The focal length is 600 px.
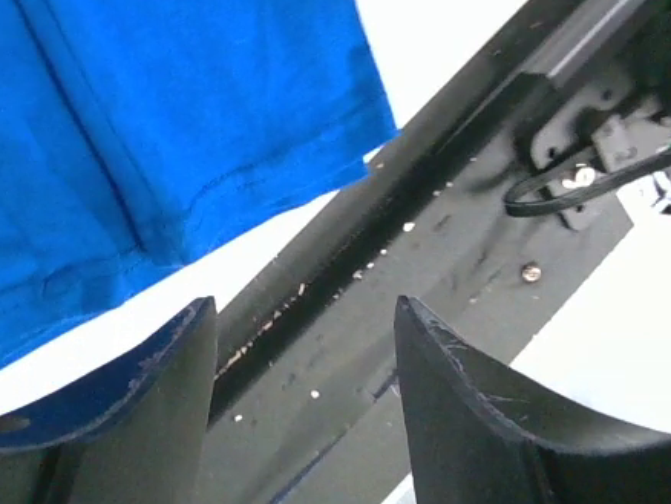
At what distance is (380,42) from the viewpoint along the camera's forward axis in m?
0.239

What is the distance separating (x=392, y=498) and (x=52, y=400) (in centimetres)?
28.8

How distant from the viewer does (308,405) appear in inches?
11.14

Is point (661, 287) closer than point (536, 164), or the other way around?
point (536, 164)

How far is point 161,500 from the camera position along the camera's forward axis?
9.2cm

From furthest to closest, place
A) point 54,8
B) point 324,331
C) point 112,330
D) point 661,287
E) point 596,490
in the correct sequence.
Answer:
1. point 661,287
2. point 324,331
3. point 112,330
4. point 54,8
5. point 596,490

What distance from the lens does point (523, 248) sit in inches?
12.15

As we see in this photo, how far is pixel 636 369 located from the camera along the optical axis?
40.7 centimetres

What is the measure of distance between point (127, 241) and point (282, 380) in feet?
0.335

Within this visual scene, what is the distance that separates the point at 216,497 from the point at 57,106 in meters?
0.188

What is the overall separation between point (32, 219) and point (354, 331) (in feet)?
0.489

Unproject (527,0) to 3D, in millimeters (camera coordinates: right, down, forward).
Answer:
(86, -113, 266)

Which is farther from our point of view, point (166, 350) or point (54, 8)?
point (54, 8)

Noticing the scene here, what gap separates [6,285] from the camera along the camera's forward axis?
0.193 m

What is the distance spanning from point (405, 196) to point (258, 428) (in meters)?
0.126

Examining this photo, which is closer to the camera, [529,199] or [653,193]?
[529,199]

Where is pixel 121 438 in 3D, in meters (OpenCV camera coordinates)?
(-0.026, 0.023, 0.072)

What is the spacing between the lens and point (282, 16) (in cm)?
20.9

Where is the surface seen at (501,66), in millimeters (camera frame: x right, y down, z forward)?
(77, -87, 276)

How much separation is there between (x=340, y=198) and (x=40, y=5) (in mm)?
136

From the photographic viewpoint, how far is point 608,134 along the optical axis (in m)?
0.289

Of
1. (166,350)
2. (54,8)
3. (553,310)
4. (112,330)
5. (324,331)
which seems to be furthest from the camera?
(553,310)

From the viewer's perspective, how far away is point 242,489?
0.282m
